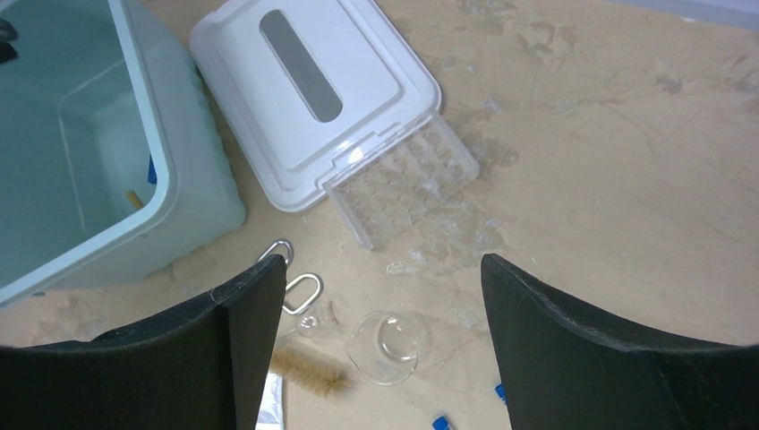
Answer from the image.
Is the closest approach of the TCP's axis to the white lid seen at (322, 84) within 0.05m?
no

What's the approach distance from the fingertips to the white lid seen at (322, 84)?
0.30m

